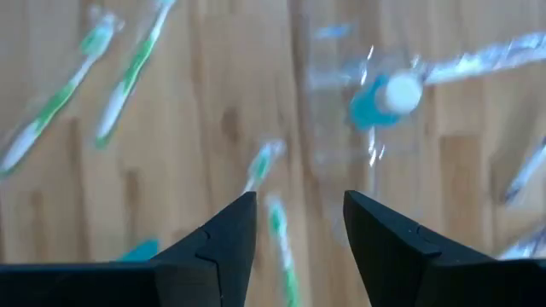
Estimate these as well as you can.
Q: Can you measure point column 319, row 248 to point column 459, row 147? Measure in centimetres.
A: 16.4 centimetres
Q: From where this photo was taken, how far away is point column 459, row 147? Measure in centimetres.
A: 25.9 centimetres
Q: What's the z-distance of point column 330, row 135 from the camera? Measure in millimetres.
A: 264 millimetres
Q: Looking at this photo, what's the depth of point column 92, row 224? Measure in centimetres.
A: 27.5 centimetres
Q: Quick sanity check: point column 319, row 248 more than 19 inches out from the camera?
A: No
